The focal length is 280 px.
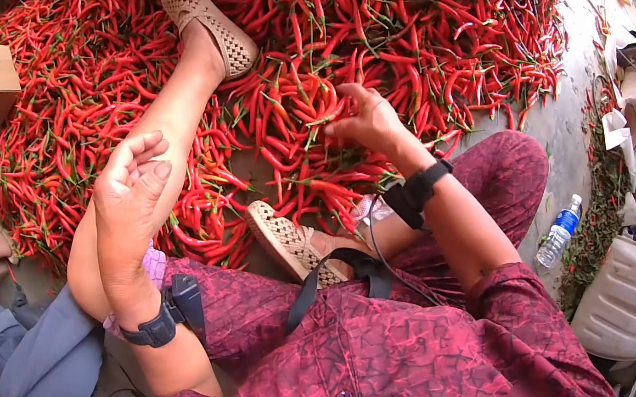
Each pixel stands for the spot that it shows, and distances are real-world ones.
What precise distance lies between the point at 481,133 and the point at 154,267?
61.5 cm

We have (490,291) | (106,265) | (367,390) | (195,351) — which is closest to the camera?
(367,390)

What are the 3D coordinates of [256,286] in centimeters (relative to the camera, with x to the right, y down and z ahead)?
(-8.9, 13.1, 39.5)

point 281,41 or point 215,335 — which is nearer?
point 215,335

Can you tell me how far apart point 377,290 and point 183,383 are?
10.63 inches

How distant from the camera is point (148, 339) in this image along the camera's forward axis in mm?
225

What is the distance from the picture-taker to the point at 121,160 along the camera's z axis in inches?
8.23

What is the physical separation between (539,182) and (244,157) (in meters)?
0.50

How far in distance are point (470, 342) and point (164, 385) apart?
32.9 centimetres

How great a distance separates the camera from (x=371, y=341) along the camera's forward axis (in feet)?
0.68

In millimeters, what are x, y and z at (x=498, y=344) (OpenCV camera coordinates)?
(153, 125, 179)

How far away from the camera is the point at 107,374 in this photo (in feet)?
1.68

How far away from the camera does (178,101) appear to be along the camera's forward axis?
354 mm

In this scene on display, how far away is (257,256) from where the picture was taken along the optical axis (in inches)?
20.34

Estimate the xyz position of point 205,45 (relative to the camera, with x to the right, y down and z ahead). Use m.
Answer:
(-0.176, -0.239, 0.371)

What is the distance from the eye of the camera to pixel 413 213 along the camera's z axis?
1.214 ft

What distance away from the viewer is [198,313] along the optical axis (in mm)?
280

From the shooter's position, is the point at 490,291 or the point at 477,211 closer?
the point at 490,291

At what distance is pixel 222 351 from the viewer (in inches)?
13.55

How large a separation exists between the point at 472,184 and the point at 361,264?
219mm

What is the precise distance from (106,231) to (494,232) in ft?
1.29

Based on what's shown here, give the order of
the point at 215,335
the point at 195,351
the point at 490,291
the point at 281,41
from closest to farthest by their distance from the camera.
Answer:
the point at 490,291, the point at 195,351, the point at 215,335, the point at 281,41

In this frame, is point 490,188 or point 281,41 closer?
point 490,188
